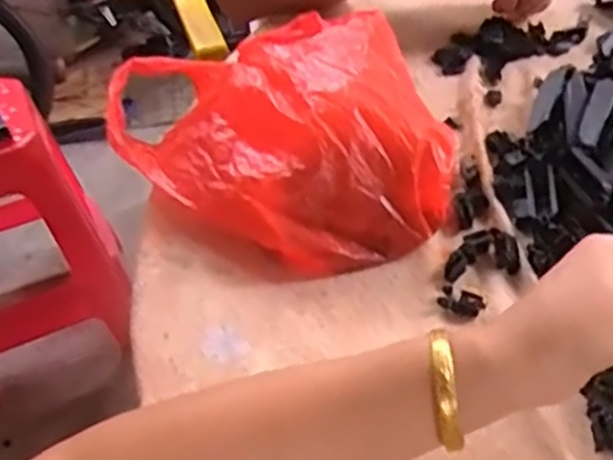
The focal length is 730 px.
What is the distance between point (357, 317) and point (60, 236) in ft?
3.269

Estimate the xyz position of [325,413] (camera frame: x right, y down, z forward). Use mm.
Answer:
(10, 82, 323)

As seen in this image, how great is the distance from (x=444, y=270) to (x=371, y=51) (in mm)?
169

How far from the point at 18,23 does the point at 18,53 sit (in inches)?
4.46

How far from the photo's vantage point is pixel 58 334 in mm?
1354

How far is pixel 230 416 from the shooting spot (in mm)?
326

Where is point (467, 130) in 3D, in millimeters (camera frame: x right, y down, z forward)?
(125, -75, 552)

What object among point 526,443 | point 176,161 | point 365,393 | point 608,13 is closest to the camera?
point 365,393

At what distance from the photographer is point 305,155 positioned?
0.474 metres

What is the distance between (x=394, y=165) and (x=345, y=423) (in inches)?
7.66

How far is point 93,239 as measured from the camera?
1331 mm

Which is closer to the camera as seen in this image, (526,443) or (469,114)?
(526,443)

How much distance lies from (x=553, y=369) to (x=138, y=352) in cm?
25.6

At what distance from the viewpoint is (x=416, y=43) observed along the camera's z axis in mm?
673

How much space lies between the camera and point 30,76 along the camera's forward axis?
1802 millimetres

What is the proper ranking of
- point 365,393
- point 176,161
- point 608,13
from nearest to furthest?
point 365,393, point 176,161, point 608,13

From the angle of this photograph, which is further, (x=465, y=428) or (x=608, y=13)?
(x=608, y=13)

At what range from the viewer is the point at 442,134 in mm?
475

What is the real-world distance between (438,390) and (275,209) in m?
0.207

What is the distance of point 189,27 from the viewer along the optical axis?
4.182 feet

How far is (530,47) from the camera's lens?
633 mm

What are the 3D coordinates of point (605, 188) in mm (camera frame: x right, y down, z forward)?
(185, -26, 434)

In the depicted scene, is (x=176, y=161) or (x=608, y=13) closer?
(x=176, y=161)
